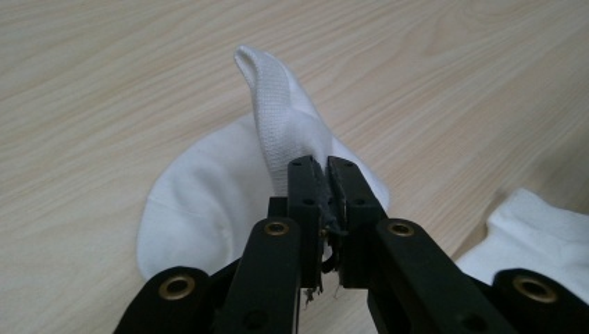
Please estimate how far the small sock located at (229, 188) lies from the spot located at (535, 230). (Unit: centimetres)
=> 17.0
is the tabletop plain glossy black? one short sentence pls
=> No, it's a light tabletop with a wood-grain pattern.
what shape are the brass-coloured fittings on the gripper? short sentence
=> They're round rings with a dark centre.
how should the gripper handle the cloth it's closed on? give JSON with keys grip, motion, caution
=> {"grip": "gentle but firm pinch on the fabric", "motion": "lift slowly and smoothly", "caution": "avoid snagging or overstretching the knit"}
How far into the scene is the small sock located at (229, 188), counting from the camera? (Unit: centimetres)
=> 15.9
